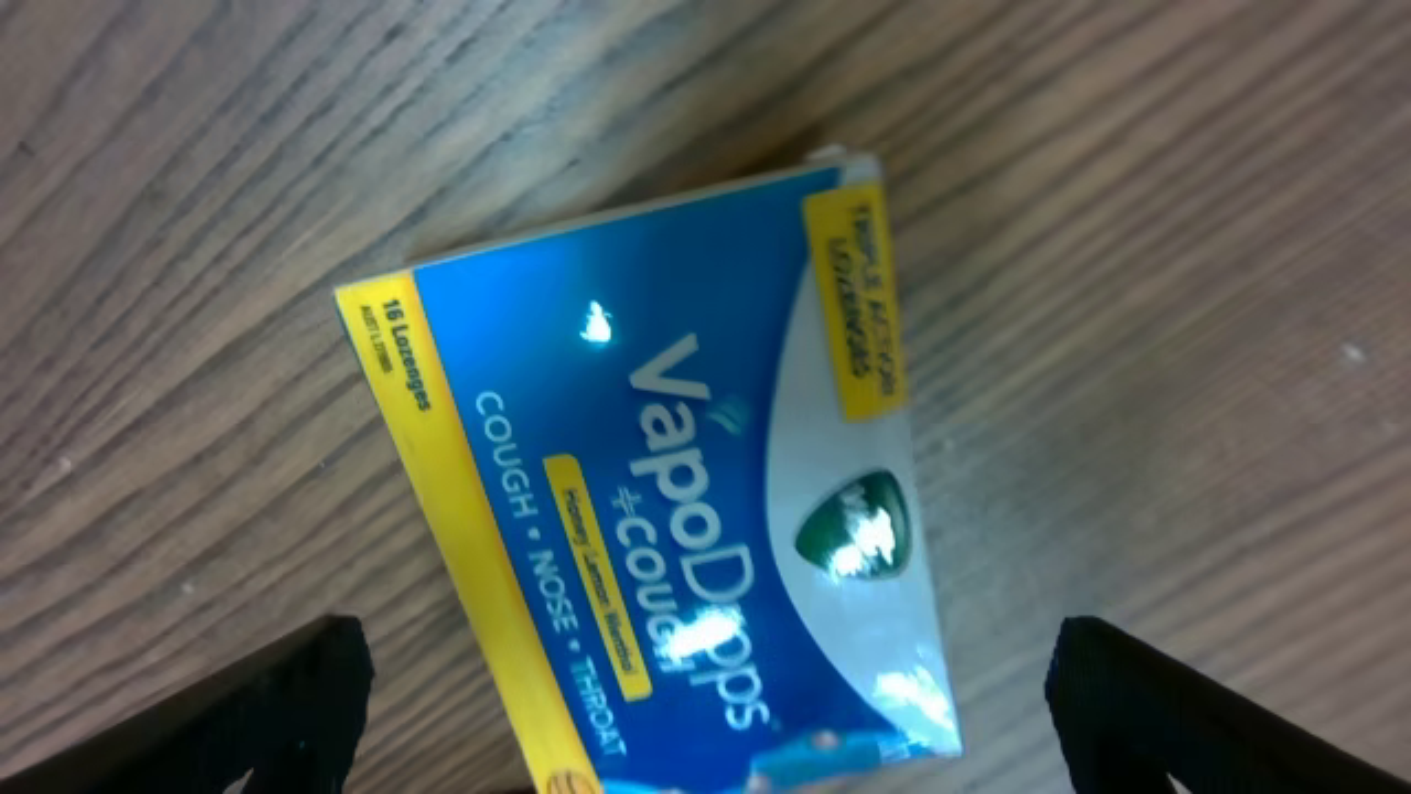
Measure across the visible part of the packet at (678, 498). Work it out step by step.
Actual size ≈ 7.6 cm
Edges: (440, 545), (910, 454)
Size in the image = sqrt((910 - 440)^2 + (545 - 454)^2) = 479 px
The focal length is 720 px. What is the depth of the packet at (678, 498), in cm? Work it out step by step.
Distance from the camera = focal length * actual size / size in the image = 720 * 7.6 / 479 = 11.4 cm
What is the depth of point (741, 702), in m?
0.13
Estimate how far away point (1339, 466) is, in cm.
15.1
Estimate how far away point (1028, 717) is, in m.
0.17
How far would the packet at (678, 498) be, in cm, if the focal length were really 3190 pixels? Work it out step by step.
Distance from the camera = focal length * actual size / size in the image = 3190 * 7.6 / 479 = 50.6 cm
